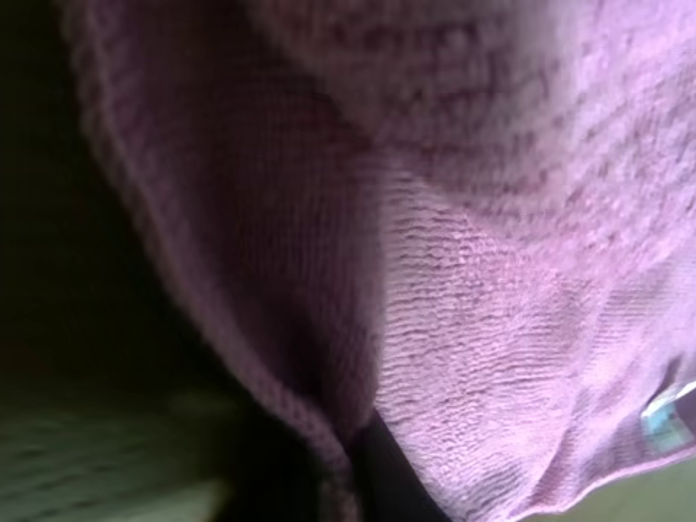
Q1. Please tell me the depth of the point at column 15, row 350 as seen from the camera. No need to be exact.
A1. The point at column 15, row 350 sits about 6 centimetres away.

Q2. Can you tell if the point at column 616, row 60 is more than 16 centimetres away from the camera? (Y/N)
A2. N.

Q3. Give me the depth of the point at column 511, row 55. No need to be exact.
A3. Estimated at 9 centimetres.

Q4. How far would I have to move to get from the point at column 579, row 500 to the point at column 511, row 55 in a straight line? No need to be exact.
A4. It's about 21 centimetres.

